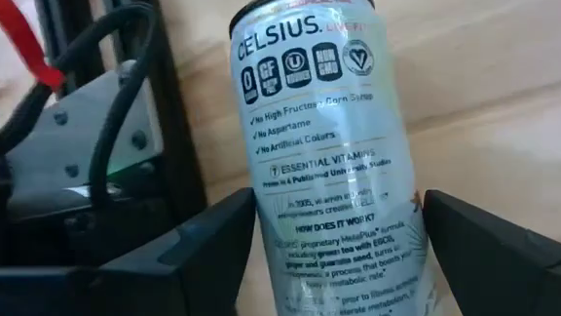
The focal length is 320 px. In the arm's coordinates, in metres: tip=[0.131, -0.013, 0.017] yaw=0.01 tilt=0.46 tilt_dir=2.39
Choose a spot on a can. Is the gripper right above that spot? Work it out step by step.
Can: pixel (329, 152)
Where the gripper would land: (340, 202)
Offset right in the picture ≈ 0.003 m
Offset up in the picture ≈ 0.018 m
Picture right, in the arm's axes = (cos(yaw), sin(yaw)) = (cos(0.01), sin(0.01)) = (1.000, 0.010)
Picture up, in the arm's axes = (-sin(yaw), cos(yaw)) = (-0.010, 1.000)
Move = offset right × picture right + offset up × picture up = 0.003 × (1.000, 0.010) + 0.018 × (-0.010, 1.000) = (0.003, 0.018) m
New position = tip + move = (0.131, -0.013) + (0.003, 0.018) = (0.134, 0.005) m
Distance to move = √(0.003² + 0.018²) = 0.018 m
Lined up (within 0.02 m)? 0.018 < 0.02, so yes
